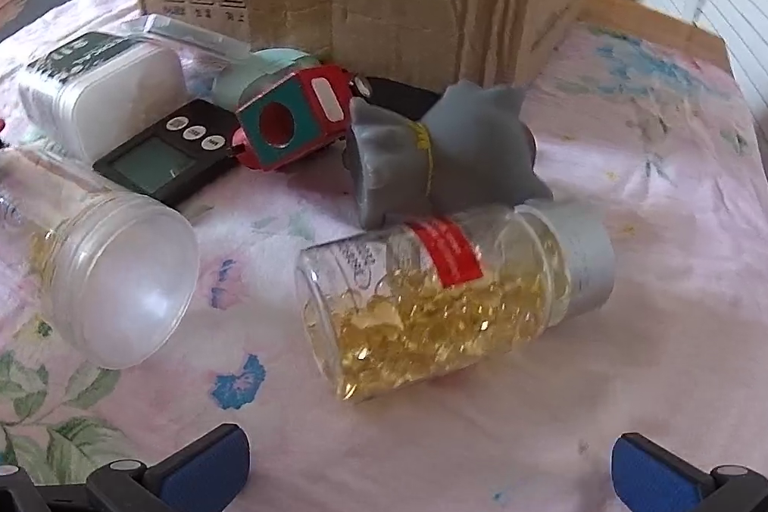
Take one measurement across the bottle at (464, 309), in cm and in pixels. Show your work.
Actual size ~ 4.1 cm
Endpoints: (440, 218), (478, 359)
Size in the image = sqrt((478 - 440)**2 + (359 - 218)**2) = 146 px
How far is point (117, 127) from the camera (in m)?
0.219
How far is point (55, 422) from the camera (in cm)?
14.7
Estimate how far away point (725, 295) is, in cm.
20.4
